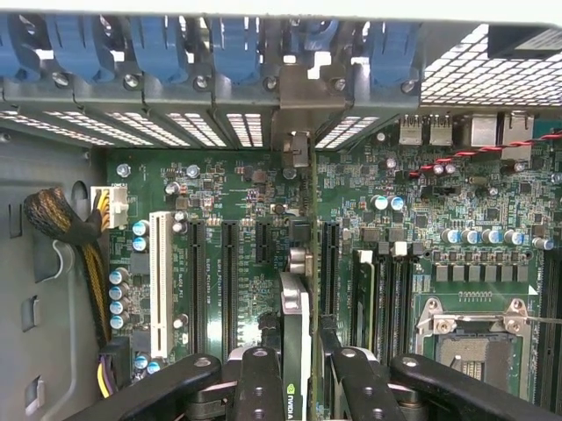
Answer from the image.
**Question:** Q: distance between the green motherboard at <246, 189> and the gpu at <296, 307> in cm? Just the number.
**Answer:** 9

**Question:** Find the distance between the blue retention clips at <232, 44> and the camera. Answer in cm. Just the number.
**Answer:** 9

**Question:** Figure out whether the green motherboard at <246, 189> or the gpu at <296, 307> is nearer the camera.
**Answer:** gpu

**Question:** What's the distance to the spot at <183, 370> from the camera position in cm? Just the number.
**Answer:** 9

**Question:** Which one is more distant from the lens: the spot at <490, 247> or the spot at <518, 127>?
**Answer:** spot at <490, 247>

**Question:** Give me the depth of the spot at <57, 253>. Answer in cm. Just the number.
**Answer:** 17

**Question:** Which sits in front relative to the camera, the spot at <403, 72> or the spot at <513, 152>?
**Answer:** spot at <403, 72>

